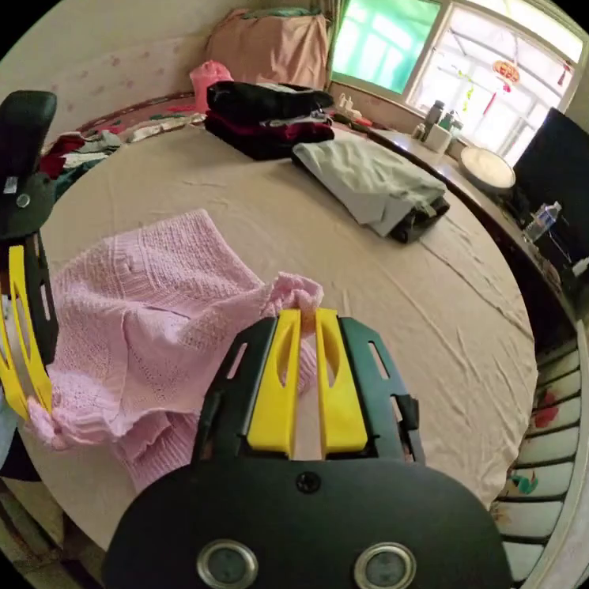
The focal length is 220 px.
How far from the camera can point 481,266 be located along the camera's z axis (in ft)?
1.453

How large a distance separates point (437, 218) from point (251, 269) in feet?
1.457

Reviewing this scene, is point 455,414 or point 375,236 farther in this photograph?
point 375,236

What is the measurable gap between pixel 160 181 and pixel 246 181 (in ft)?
0.626

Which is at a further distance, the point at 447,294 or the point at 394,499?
the point at 447,294

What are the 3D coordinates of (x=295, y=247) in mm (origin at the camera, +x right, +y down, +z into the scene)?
(1, -75, 345)

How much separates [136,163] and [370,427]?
704 mm

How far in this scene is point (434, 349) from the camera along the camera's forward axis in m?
0.285

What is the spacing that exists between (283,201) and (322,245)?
5.04 inches

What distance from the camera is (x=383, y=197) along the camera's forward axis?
0.382 m

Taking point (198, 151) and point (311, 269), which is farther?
point (198, 151)

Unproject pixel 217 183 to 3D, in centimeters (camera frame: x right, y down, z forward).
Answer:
(-15.9, -23.1, 41.5)

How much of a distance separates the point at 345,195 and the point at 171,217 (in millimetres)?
327

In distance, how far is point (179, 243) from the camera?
1.004 feet

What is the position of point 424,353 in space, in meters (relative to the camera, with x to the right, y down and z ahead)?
(0.187, 0.082, 0.279)

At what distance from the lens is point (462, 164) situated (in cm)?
80.4

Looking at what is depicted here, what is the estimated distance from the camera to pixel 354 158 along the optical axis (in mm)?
444

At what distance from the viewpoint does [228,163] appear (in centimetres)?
47.0

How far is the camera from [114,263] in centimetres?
25.5

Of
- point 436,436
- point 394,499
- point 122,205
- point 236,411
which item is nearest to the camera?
point 394,499

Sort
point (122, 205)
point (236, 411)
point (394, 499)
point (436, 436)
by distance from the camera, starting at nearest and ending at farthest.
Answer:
point (394, 499)
point (236, 411)
point (436, 436)
point (122, 205)

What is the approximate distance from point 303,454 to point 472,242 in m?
0.663

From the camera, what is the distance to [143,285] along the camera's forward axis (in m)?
0.255
